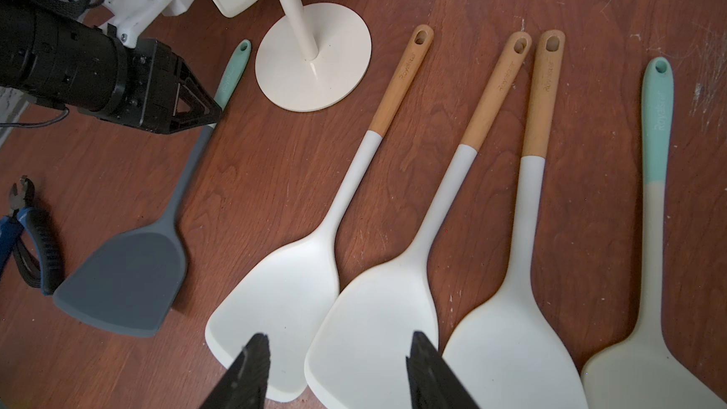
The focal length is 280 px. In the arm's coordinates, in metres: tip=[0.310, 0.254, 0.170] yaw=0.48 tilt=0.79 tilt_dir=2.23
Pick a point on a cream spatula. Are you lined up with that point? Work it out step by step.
Cream spatula: pixel (369, 334)
Where the gripper would land if lowered straight down: (370, 315)
Gap right in the picture ≈ 0.000 m
Gap up in the picture ≈ -0.013 m
Picture right, in the arm's axes = (cos(yaw), sin(yaw)) = (cos(0.48), sin(0.48)) = (0.887, 0.462)
Picture up, in the arm's axes = (-sin(yaw), cos(yaw)) = (-0.462, 0.887)
Move = gap right · picture right + gap up · picture up = 0.000 · (0.887, 0.462) + (-0.013) · (-0.462, 0.887) = (0.006, -0.012) m
Target = tip + move = (0.310, 0.254) + (0.006, -0.012) = (0.316, 0.242) m
Distance to move = √(0.006² + (-0.012)²) = 0.013 m
Lined up (within 0.02 m)? 0.013 < 0.02, so yes
